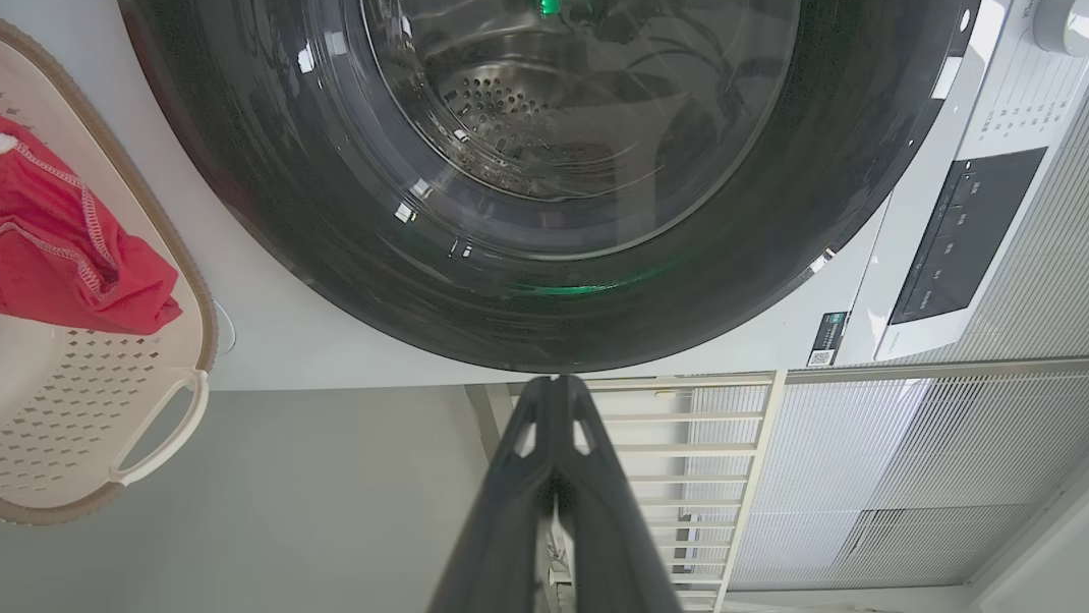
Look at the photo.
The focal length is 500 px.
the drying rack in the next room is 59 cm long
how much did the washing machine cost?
can't tell from the photo
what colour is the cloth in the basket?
red, with pale stitching
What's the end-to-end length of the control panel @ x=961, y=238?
approximately 132 millimetres
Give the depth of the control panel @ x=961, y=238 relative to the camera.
approximately 365 millimetres
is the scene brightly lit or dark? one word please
bright
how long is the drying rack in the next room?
59 cm
